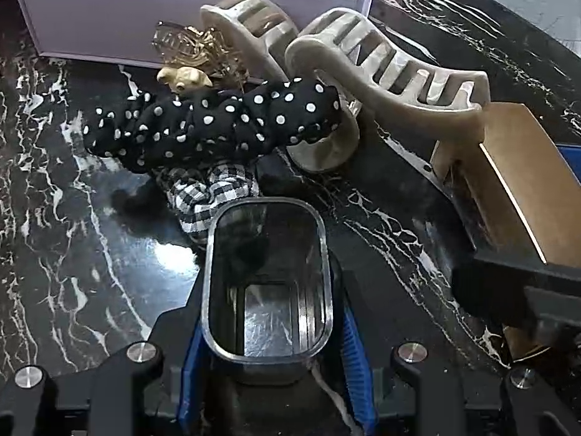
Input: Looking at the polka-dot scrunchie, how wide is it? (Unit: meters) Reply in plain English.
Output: A grasp on the polka-dot scrunchie requires a jaw opening of about 0.026 meters.
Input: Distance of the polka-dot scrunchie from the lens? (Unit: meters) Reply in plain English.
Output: From the viewpoint of this photo, the polka-dot scrunchie is 0.129 meters away.
